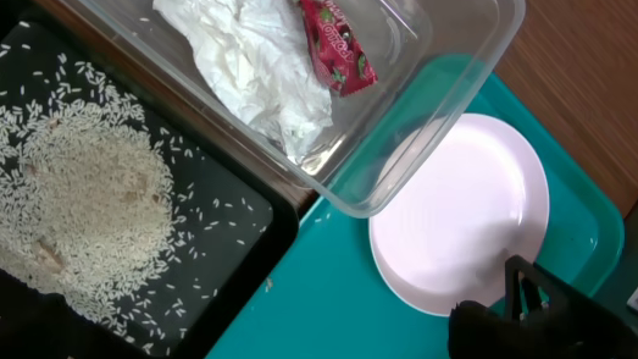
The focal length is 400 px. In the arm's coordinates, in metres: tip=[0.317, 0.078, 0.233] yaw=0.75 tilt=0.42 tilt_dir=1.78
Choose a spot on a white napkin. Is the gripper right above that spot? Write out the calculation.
White napkin: pixel (229, 9)
Where the gripper would land: (197, 188)
Error right in the picture ≈ 0.023 m
Error up in the picture ≈ 0.135 m
Picture right, in the arm's axes = (cos(yaw), sin(yaw)) = (cos(0.75), sin(0.75)) = (0.732, 0.682)
Picture up, in the arm's axes = (-sin(yaw), cos(yaw)) = (-0.682, 0.732)
Move = error right × picture right + error up × picture up = 0.023 × (0.732, 0.682) + 0.135 × (-0.682, 0.732) = (-0.075, 0.115) m
Target = tip + move = (0.317, 0.078) + (-0.075, 0.115) = (0.242, 0.193) m
Length of the move = √((-0.075)² + 0.115²) = 0.137 m
Lined up (within 0.02 m)? 0.137 ≥ 0.02, so no
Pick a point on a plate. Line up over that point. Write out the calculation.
Plate: pixel (462, 219)
Where the gripper would land: (197, 188)
Error right in the picture ≈ 0.250 m
Error up in the picture ≈ -0.034 m
Picture right, in the arm's axes = (cos(yaw), sin(yaw)) = (cos(0.75), sin(0.75)) = (0.732, 0.682)
Picture up, in the arm's axes = (-sin(yaw), cos(yaw)) = (-0.682, 0.732)
Move = error right × picture right + error up × picture up = 0.250 × (0.732, 0.682) + (-0.034) × (-0.682, 0.732) = (0.206, 0.146) m
Target = tip + move = (0.317, 0.078) + (0.206, 0.146) = (0.523, 0.224) m
Length of the move = √(0.206² + 0.146²) = 0.252 m
Lined up already (within 0.02 m)? 0.252 ≥ 0.02, so no
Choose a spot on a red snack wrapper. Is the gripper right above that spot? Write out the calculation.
Red snack wrapper: pixel (347, 75)
Where the gripper would land: (197, 188)
Error right in the picture ≈ 0.105 m
Error up in the picture ≈ 0.088 m
Picture right, in the arm's axes = (cos(yaw), sin(yaw)) = (cos(0.75), sin(0.75)) = (0.732, 0.682)
Picture up, in the arm's axes = (-sin(yaw), cos(yaw)) = (-0.682, 0.732)
Move = error right × picture right + error up × picture up = 0.105 × (0.732, 0.682) + 0.088 × (-0.682, 0.732) = (0.017, 0.136) m
Target = tip + move = (0.317, 0.078) + (0.017, 0.136) = (0.334, 0.214) m
Length of the move = √(0.017² + 0.136²) = 0.137 m
Lined up (within 0.02 m)? 0.137 ≥ 0.02, so no
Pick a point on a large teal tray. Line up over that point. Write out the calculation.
Large teal tray: pixel (325, 335)
Where the gripper would land: (197, 188)
Error right in the picture ≈ 0.116 m
Error up in the picture ≈ -0.140 m
Picture right, in the arm's axes = (cos(yaw), sin(yaw)) = (cos(0.75), sin(0.75)) = (0.732, 0.682)
Picture up, in the arm's axes = (-sin(yaw), cos(yaw)) = (-0.682, 0.732)
Move = error right × picture right + error up × picture up = 0.116 × (0.732, 0.682) + (-0.140) × (-0.682, 0.732) = (0.180, -0.023) m
Target = tip + move = (0.317, 0.078) + (0.180, -0.023) = (0.497, 0.055) m
Length of the move = √(0.180² + (-0.023)²) = 0.181 m
Lined up already (within 0.02 m)? 0.181 ≥ 0.02, so no
